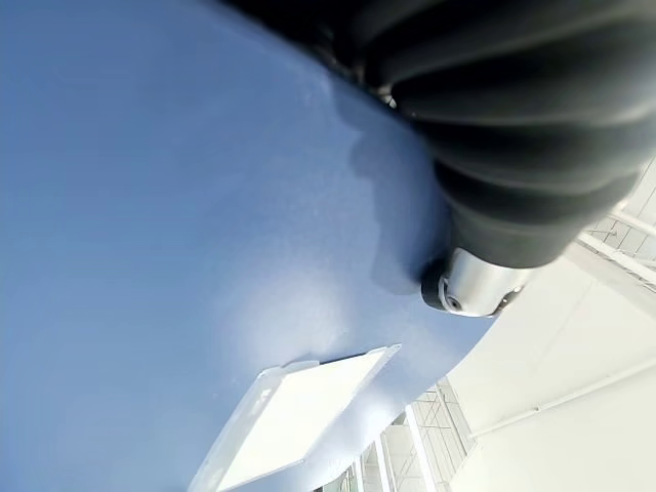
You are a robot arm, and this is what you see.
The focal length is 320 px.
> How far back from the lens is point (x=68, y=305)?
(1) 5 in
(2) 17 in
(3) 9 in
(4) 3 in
4
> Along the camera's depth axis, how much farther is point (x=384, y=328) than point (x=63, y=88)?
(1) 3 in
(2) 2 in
1
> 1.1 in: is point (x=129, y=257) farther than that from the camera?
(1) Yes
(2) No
1
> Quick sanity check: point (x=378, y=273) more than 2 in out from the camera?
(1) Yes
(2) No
1
